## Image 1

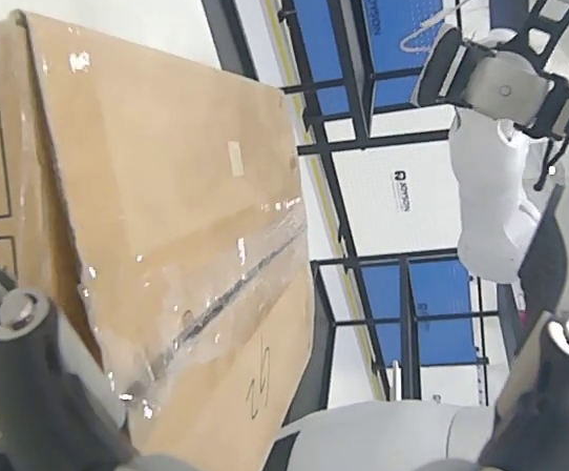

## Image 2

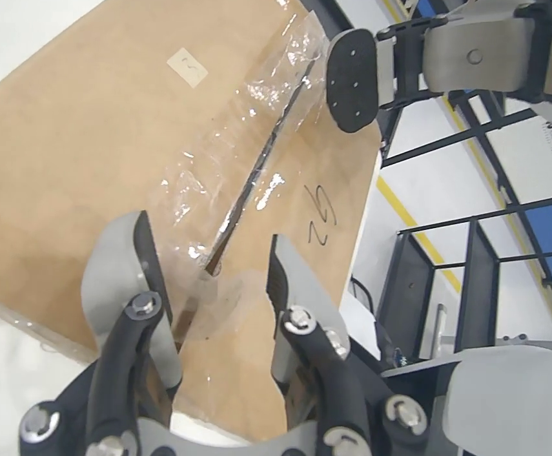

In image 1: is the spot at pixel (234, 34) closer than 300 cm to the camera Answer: yes
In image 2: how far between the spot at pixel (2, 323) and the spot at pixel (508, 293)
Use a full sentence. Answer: The vector from the spot at pixel (2, 323) to the spot at pixel (508, 293) has a length of 367.2 cm.
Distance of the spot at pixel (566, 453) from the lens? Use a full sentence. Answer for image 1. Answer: The camera sees the spot at pixel (566, 453) at a depth of 6.8 cm.
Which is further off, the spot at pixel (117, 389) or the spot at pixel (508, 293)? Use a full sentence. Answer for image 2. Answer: Between the spot at pixel (117, 389) and the spot at pixel (508, 293), the greater distance from the camera belongs to the spot at pixel (508, 293).
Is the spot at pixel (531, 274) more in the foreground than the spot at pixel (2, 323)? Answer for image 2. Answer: no
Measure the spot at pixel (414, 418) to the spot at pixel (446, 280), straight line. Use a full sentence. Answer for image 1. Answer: The estimated distance from the spot at pixel (446, 280) to the spot at pixel (414, 418) is 371.9 cm.
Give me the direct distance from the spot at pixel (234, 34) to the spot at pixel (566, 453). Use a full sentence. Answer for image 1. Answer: In the real scene, the spot at pixel (234, 34) and the spot at pixel (566, 453) are separated by 137.8 cm, point to point.
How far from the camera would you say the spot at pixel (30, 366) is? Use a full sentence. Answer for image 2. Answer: Relative to the camera, the spot at pixel (30, 366) sits at a depth of 21.5 cm.
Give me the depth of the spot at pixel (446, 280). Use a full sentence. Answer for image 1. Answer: From the lens, the spot at pixel (446, 280) is about 411.4 cm away.
